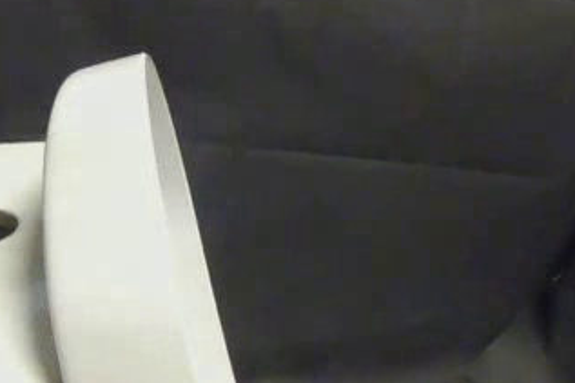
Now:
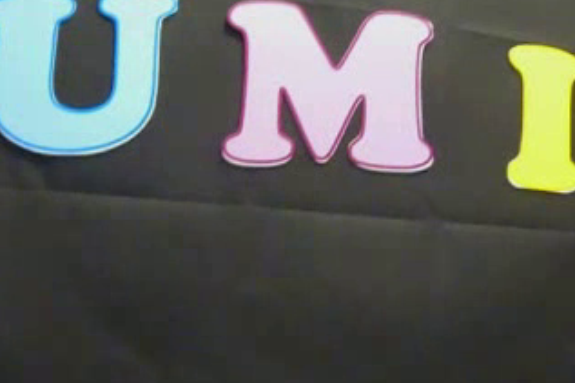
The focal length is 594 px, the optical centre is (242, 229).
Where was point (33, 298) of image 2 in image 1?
[7, 12]
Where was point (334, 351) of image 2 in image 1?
[355, 90]
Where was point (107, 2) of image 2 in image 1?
out of view
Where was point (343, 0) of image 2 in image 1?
out of view
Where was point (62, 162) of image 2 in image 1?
out of view
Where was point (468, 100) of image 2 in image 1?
out of view
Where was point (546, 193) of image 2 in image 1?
out of view
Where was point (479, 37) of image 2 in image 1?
out of view
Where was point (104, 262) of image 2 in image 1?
out of view
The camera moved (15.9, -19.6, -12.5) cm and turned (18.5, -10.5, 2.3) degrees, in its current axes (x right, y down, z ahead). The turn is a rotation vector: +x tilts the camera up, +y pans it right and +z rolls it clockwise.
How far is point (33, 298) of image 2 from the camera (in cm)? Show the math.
In image 1: (7, 12)
Lens distortion: too large to triangulate
Estimated depth: about 90.0 cm
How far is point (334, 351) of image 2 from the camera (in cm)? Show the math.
In image 1: (355, 90)
Lens distortion: too large to triangulate
Estimated depth: about 93.4 cm
